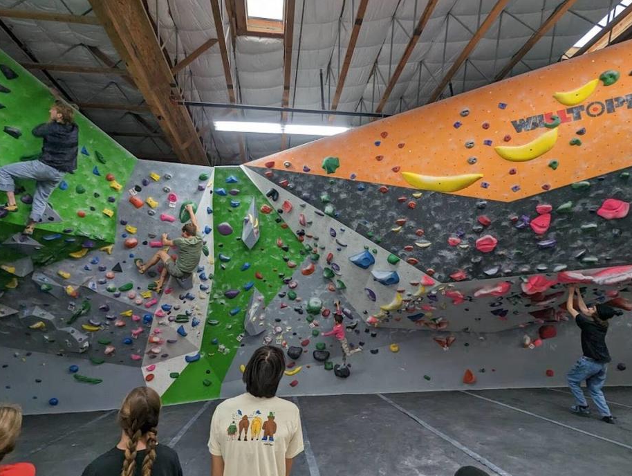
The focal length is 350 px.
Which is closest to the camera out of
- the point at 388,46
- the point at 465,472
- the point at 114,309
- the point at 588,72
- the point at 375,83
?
the point at 465,472

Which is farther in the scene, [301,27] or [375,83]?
[375,83]

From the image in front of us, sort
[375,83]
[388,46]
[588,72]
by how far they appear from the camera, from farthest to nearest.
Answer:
1. [375,83]
2. [388,46]
3. [588,72]

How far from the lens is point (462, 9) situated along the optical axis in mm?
4381

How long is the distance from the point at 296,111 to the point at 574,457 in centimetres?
481

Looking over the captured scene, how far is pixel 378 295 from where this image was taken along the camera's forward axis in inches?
169

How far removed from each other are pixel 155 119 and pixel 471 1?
18.6 feet

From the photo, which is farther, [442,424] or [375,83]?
[375,83]

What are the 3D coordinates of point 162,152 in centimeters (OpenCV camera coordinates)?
(-366, -204, 830)

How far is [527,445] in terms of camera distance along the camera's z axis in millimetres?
2902

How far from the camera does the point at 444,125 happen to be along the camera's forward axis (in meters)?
3.83

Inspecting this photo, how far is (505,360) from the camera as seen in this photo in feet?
17.1

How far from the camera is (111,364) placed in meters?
4.37

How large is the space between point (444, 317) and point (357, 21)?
12.0 feet

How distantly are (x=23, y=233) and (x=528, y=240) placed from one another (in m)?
4.76

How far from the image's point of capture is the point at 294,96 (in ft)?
18.7

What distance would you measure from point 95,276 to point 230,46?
343 centimetres

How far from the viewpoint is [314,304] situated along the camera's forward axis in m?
4.69

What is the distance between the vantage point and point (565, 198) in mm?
3324

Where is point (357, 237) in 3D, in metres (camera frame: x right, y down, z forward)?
(0.50, 0.00, 4.16)

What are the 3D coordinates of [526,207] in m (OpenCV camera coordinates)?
(2.06, -0.29, 3.42)

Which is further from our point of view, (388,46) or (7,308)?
(388,46)

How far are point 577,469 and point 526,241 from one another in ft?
6.33
